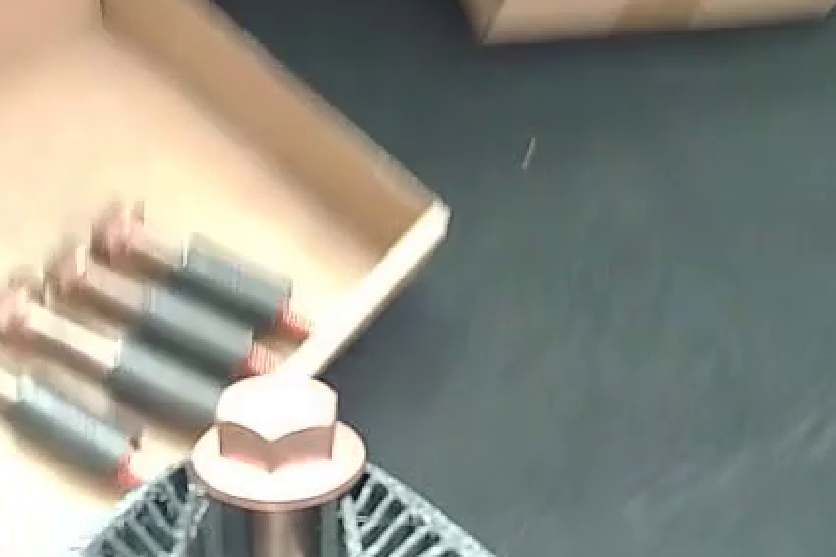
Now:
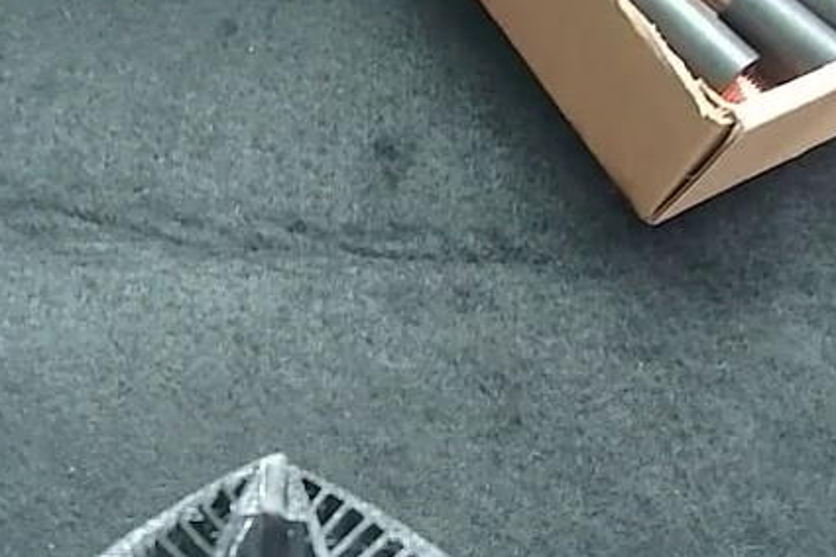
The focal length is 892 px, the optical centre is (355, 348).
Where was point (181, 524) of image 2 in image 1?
on the gripper
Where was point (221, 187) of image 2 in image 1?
out of view
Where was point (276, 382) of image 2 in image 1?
out of view
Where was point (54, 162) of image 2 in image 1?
out of view
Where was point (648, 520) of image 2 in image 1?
out of view
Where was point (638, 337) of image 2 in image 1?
out of view
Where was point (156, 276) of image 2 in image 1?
out of view
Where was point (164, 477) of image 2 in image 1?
out of view
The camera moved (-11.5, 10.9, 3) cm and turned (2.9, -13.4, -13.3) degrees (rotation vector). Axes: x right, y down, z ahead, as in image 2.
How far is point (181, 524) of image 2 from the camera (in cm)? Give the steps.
Same point in image 1: it moves with the camera, so can't triangulate
Estimated depth ≈ 11.5 cm
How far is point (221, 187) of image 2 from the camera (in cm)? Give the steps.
Same point in image 1: out of view, so can't triangulate
Estimated depth ≈ 19.9 cm
